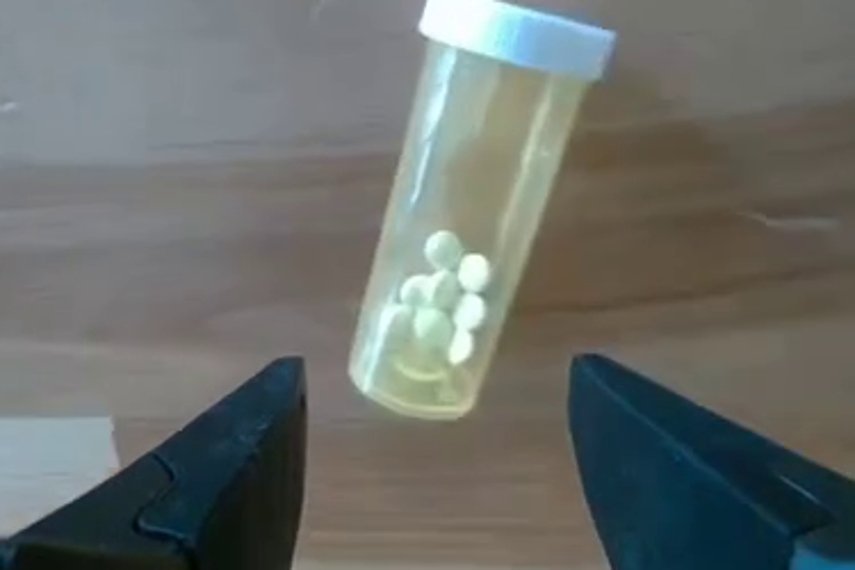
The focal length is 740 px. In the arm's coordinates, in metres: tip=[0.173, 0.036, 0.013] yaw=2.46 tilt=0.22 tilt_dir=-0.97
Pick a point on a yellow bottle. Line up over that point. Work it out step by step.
Yellow bottle: pixel (466, 201)
Where the gripper would land: (462, 344)
Offset right in the image ≈ -0.001 m
Offset up in the image ≈ 0.024 m
Image right, in the arm's axes = (cos(yaw), sin(yaw)) = (cos(2.46), sin(2.46)) = (-0.777, 0.630)
Image up, in the arm's axes = (-sin(yaw), cos(yaw)) = (-0.630, -0.777)
Move = offset right × image right + offset up × image up = -0.001 × (-0.777, 0.630) + 0.024 × (-0.630, -0.777) = (-0.014, -0.019) m
New position = tip + move = (0.173, 0.036) + (-0.014, -0.019) = (0.159, 0.017) m
Distance to move = √((-0.014)² + (-0.019)²) = 0.024 m
Lined up before moving (within 0.02 m)? 0.024 ≥ 0.02, so no
